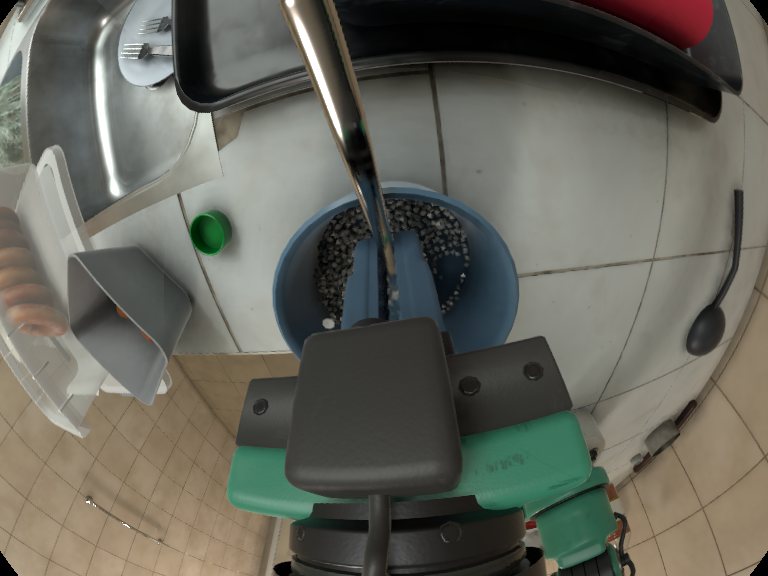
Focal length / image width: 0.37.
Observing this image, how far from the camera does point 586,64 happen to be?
0.103m

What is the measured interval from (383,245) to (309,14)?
0.280 ft

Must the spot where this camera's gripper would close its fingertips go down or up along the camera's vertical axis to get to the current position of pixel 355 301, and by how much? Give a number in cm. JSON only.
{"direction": "down", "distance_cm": 2.2}

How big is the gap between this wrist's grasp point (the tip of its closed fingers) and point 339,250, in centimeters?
5.2

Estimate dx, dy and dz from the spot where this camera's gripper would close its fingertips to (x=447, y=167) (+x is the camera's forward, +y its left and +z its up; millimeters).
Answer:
(23, -34, 53)

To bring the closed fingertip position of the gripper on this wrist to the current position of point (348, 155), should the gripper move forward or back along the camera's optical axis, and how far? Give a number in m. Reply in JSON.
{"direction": "back", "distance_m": 0.047}

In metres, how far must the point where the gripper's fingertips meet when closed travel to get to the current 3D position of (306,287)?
0.056

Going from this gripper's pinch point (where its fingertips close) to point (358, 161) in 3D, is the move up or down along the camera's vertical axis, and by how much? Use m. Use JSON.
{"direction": "up", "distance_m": 0.022}

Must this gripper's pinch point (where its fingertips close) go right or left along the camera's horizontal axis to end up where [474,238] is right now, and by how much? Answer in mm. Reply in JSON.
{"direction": "right", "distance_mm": 46}

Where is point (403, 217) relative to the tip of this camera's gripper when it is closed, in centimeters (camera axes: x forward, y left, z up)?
(2.7, -0.8, 2.2)

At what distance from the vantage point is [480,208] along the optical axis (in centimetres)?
16.1

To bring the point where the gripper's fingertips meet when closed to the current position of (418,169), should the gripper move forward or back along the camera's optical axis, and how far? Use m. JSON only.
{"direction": "forward", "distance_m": 0.025}

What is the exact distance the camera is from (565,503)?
0.193 m

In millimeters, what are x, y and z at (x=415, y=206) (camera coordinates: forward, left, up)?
(151, -18, 45)

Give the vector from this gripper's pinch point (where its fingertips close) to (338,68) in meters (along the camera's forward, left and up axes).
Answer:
(-0.069, 0.014, 0.041)

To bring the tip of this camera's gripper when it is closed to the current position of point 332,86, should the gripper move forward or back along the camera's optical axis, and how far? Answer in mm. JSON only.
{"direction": "back", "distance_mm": 65}

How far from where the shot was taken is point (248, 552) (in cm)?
146.5

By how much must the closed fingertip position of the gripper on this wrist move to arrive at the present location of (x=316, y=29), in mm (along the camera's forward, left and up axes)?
(-80, 19, 46)
